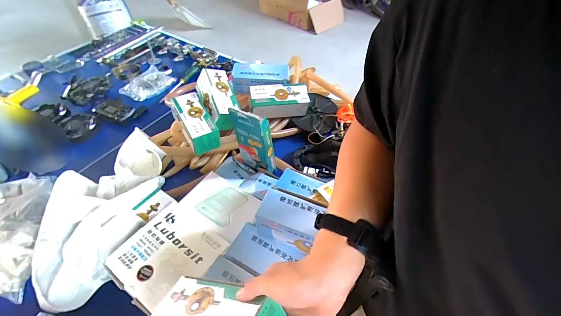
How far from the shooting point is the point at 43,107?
967mm

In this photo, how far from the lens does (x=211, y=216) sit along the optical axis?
620mm

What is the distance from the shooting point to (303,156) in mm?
827

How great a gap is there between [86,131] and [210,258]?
671mm

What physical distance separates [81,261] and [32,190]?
8.10 inches

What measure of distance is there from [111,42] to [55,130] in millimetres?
652

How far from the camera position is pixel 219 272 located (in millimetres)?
488

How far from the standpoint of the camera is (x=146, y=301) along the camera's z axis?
0.486m

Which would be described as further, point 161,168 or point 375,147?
point 161,168

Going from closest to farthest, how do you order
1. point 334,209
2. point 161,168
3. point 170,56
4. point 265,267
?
point 334,209
point 265,267
point 161,168
point 170,56

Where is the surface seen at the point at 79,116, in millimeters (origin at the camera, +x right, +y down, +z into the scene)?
(-662, -137, 912)

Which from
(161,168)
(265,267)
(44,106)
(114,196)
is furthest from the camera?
(44,106)

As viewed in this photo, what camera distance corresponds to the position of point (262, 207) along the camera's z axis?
494mm

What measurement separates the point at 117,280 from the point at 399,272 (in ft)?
1.626

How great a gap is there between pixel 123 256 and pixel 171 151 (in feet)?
1.059

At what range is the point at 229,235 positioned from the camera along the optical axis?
58.5 cm

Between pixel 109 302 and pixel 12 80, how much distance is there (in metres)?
1.119

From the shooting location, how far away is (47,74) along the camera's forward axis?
1.133 meters

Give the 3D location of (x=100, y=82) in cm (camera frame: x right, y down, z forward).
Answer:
(-67.1, -28.0, 102.8)

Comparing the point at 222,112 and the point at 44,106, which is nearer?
the point at 222,112

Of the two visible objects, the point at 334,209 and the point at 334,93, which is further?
the point at 334,93

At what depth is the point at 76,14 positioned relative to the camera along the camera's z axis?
212.4 centimetres

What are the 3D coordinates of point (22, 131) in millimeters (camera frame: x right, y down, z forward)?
(-794, -81, 850)
